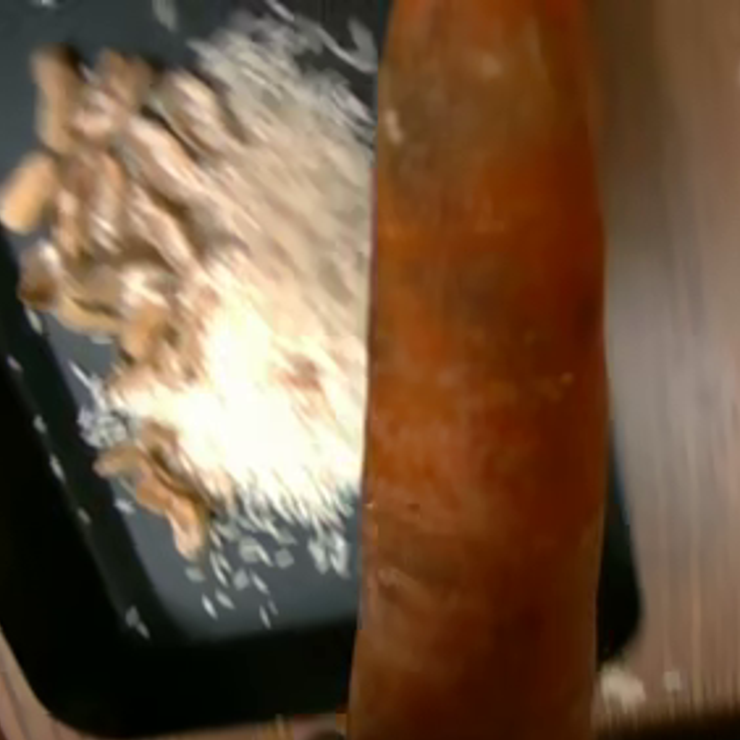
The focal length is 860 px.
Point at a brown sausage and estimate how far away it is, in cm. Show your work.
Pixel: (489, 376)
Endpoints: (366, 465), (605, 477)
Span in pixels = sqrt((605 - 366)**2 + (477 - 465)**2) = 239 px
Actual span ~ 2.3 cm
Depth = focal length * actual span / span in pixels = 860 * 2.3 / 239 = 8.3 cm
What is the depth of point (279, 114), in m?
0.221
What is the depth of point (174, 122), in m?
0.222
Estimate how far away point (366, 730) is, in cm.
8.0
